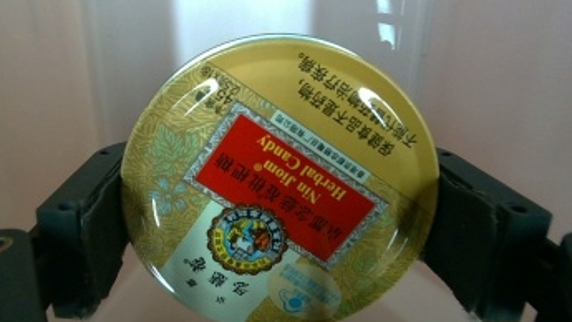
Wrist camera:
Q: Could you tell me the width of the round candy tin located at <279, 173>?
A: ~0.062 m
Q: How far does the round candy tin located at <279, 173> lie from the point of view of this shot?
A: ~0.071 m
